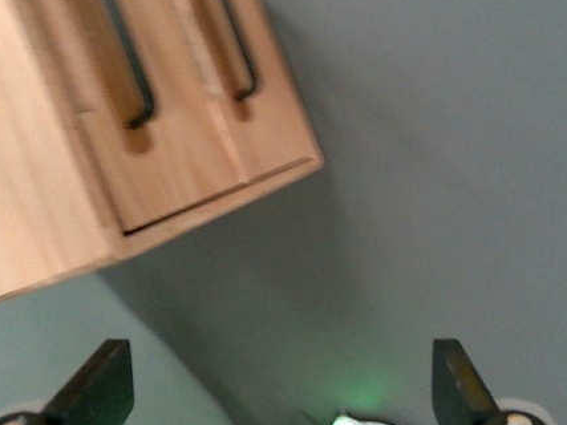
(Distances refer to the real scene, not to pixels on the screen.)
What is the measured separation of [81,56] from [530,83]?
423mm

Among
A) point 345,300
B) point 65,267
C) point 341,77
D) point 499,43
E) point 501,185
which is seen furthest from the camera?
point 345,300

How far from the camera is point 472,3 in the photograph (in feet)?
1.659

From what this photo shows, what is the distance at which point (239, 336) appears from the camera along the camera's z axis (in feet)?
2.726

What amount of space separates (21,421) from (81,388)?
0.015 meters

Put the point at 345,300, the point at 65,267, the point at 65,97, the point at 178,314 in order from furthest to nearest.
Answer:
the point at 178,314
the point at 345,300
the point at 65,267
the point at 65,97

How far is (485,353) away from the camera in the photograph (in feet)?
2.057

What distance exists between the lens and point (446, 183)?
58.3cm

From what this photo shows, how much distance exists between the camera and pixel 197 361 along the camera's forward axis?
2.957 ft

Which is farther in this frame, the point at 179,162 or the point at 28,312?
the point at 28,312

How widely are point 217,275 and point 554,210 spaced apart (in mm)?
492

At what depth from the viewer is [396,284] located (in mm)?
659

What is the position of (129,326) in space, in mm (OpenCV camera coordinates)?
(-279, 205, 960)

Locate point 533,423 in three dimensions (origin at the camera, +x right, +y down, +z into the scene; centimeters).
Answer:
(4.6, 3.9, 9.5)

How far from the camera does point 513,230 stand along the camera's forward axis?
561mm

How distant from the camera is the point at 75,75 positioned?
381 millimetres

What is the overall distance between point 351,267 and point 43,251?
39.1 cm

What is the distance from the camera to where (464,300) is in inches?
24.37

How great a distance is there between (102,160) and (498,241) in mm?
430

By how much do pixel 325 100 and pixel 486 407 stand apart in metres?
0.548

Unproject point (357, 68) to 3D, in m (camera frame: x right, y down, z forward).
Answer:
(0.088, -0.170, 0.591)

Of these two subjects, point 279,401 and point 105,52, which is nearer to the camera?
point 105,52

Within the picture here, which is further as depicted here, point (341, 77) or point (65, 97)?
point (341, 77)
